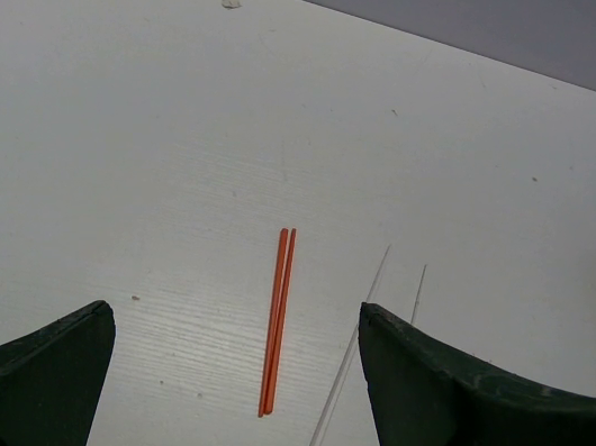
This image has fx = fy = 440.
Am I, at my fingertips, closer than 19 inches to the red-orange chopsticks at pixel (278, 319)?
yes
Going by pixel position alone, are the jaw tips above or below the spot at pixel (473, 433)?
above
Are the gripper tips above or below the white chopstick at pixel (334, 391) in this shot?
above
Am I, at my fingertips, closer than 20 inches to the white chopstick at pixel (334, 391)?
yes
